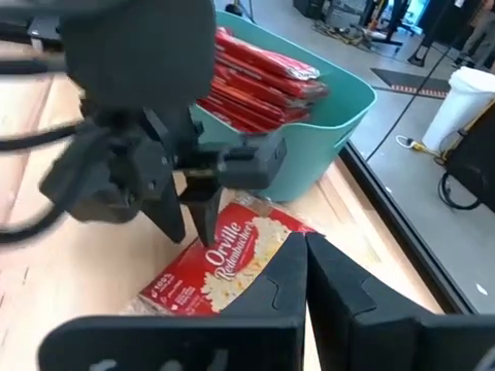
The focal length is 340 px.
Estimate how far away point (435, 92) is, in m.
3.603
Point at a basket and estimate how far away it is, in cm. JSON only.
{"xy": [316, 139], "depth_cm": 31.8}
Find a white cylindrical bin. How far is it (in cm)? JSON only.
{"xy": [476, 86], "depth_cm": 207.6}
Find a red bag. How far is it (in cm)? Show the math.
Location: (311, 89)
Opposite edges: (221, 63), (325, 94)
Apparent size = √((325 - 221)² + (94 - 63)²) = 109 px
Actual size ≈ 13.4 cm
Distance = focal length × actual size / apparent size = 340 × 13.4 / 109 = 41.8 cm
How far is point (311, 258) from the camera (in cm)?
8.5
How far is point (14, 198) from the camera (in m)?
0.294
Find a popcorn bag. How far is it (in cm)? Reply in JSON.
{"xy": [210, 273], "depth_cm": 28.1}
